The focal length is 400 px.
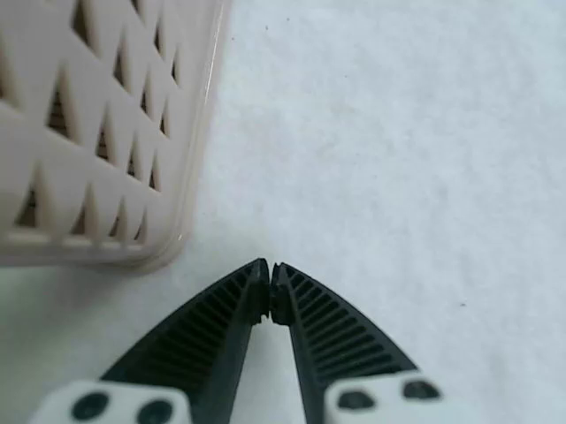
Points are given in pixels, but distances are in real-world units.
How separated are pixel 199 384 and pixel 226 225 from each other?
67mm

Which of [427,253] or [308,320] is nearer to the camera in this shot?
[308,320]

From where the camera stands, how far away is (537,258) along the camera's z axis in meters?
0.140

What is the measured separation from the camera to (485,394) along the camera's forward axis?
13.4 centimetres

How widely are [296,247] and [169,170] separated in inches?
1.95

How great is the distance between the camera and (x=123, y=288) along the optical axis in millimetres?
136

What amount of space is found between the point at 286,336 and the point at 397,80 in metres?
0.098

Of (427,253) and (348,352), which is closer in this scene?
(348,352)

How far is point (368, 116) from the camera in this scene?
14.3 cm

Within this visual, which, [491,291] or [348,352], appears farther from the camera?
[491,291]

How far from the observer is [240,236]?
138mm

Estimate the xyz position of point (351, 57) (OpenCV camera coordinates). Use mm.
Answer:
(23, -56, 145)

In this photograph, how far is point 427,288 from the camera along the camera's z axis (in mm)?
137

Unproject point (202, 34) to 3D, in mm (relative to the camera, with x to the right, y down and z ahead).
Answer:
(-29, -62, 138)

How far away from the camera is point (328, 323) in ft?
0.317

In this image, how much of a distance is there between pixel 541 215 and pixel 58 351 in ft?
0.564

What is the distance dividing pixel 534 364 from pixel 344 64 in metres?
0.123

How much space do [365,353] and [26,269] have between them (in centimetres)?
11.8

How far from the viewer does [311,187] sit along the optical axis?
14.0 centimetres

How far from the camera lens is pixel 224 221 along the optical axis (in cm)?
13.9

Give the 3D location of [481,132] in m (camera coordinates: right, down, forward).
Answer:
(0.069, -0.028, 0.143)
